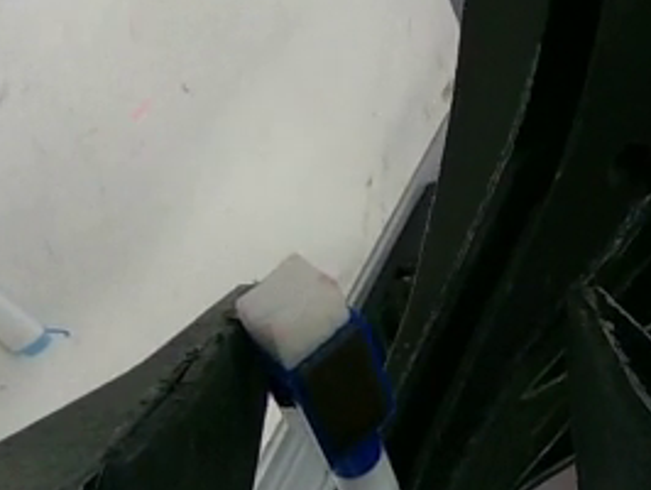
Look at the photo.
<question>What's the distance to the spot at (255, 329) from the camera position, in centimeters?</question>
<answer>13.3 cm</answer>
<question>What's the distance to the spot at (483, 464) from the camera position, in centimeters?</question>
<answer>16.2 cm</answer>
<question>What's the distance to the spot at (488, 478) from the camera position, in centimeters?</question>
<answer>16.3 cm</answer>
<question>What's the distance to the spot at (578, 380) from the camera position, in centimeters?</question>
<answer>12.6 cm</answer>
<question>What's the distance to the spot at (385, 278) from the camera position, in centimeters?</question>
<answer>58.3 cm</answer>
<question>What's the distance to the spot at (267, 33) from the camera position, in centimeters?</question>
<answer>51.8 cm</answer>
